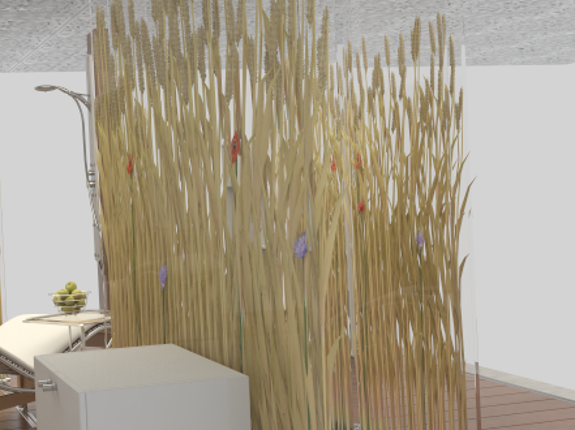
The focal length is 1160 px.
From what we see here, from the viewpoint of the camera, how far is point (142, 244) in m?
3.23

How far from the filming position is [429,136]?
426 cm

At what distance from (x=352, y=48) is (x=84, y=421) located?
9.41 feet

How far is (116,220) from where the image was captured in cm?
352

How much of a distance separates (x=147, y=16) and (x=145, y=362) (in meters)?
0.96

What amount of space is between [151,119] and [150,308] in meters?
0.53

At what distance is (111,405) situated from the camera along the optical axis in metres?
2.30

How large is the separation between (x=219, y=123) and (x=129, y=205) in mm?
902

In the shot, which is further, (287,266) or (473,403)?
(473,403)

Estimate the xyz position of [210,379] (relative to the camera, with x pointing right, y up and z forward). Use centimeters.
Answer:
(-16, -34, 237)

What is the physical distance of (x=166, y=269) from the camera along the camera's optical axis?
300cm

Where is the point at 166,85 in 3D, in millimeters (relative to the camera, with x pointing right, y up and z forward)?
(-308, 329, 2914)

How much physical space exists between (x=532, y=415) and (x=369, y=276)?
125 centimetres

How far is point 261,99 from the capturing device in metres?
2.27

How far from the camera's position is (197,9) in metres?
2.63

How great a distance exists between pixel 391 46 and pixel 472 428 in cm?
147

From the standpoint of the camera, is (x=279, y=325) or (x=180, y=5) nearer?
(x=279, y=325)

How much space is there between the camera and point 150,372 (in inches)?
98.4

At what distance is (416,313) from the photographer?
174 inches

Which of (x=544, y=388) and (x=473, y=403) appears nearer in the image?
(x=473, y=403)

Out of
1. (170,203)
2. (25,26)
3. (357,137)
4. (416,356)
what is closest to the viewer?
(170,203)

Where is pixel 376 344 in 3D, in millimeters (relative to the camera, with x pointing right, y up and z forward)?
(360, -530, 4773)

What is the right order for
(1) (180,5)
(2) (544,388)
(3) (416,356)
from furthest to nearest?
(2) (544,388)
(3) (416,356)
(1) (180,5)
